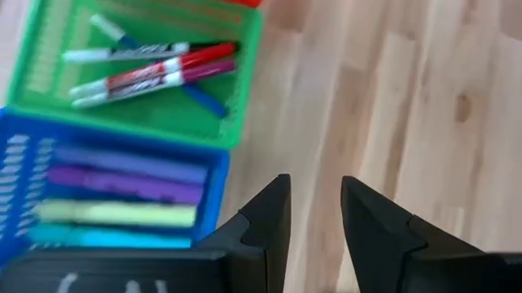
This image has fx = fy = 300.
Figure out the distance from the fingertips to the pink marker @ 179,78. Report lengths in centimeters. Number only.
18
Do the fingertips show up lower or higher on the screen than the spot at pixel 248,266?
higher
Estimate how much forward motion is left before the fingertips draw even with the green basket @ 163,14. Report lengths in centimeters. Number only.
17
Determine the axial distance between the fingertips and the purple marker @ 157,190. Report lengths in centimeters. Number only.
12
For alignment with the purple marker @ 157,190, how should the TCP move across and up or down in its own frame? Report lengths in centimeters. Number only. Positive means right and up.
[-12, -7]
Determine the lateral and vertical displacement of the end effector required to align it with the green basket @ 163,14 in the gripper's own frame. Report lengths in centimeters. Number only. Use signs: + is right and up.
[-12, 7]
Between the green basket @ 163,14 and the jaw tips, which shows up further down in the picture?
the jaw tips
